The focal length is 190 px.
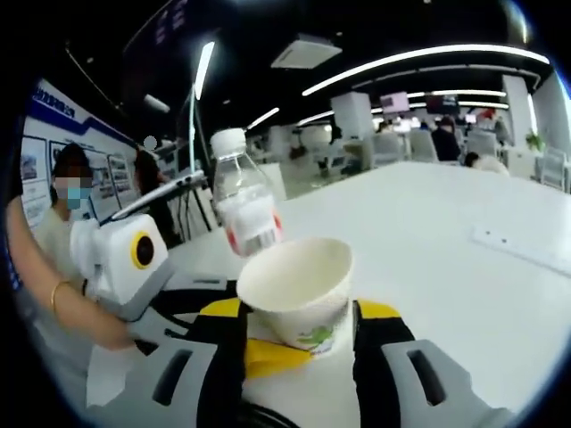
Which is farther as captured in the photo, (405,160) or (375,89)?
(375,89)

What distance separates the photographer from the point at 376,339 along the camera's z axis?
0.064 m

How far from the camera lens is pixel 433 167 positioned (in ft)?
1.933

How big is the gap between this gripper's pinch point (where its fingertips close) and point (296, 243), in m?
0.040

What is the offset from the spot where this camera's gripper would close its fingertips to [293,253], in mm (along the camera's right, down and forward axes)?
(-13, -29, 9)

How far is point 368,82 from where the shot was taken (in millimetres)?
4102

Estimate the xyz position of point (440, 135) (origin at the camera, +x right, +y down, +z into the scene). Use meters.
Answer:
(1.534, -0.880, 1.425)

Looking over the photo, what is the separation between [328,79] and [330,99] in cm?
148.2

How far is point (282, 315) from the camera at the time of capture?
0.084 m

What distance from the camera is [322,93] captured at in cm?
498.4

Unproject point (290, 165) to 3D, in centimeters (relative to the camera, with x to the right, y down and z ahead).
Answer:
(-15.5, -159.9, 560.3)

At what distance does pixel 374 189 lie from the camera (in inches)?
18.56

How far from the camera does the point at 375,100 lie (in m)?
4.547

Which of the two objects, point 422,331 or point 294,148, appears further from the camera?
point 294,148

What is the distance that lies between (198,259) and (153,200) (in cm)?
19.6

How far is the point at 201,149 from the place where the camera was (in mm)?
480

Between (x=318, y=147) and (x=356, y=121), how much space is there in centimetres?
143.3

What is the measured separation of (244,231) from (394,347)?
0.141 metres

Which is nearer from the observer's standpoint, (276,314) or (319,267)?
(276,314)

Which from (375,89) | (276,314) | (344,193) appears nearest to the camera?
(276,314)

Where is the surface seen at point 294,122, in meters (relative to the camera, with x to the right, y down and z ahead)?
(-0.021, -2.972, 5.367)

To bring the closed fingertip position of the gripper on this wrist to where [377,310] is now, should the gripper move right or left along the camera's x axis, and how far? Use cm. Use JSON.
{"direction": "right", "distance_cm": 3.3}

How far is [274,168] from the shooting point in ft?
6.171

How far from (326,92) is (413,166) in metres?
5.695

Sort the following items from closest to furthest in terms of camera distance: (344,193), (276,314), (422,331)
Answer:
(276,314), (422,331), (344,193)

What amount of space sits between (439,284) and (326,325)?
0.142 metres

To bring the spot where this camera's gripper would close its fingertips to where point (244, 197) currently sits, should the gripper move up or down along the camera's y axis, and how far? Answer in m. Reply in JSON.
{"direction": "up", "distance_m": 0.073}
